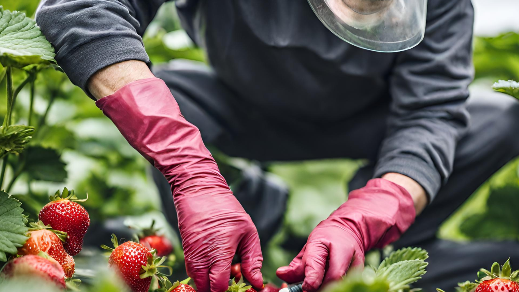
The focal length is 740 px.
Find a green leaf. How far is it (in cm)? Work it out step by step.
Pixel: (404, 256)
Edges: (378, 266), (426, 251)
Size in pixels = √((426 − 378)² + (266 − 251)²) = 50 px
Real size ≈ 5.1 cm
Distance = focal length × real size ÷ size in pixels = 740 × 5.1 ÷ 50 = 75.5 cm
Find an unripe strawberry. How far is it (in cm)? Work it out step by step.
Pixel: (49, 248)
Edges: (28, 234), (75, 265)
Size in pixels = √((75 − 28)² + (265 − 234)²) = 56 px
Real size ≈ 5.0 cm
Distance = focal length × real size ÷ size in pixels = 740 × 5.0 ÷ 56 = 66.1 cm
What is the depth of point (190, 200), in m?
0.720
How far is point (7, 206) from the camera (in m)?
0.666
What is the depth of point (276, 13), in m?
0.866
